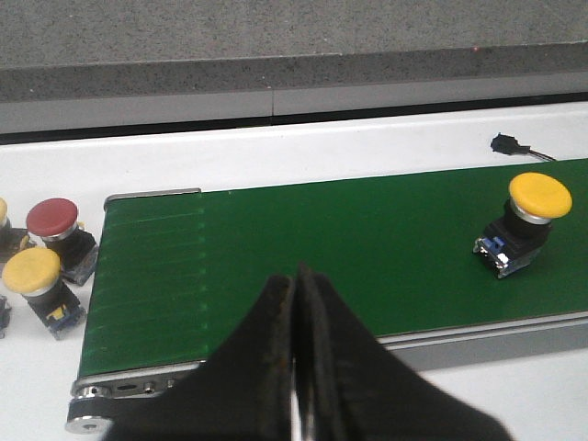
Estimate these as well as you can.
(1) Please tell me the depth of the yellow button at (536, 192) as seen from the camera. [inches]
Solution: 11.8 in
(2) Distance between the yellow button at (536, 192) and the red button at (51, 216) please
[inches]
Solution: 14.0 in
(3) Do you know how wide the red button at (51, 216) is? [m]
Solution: 0.037 m
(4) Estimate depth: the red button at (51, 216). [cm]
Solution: 35.7 cm
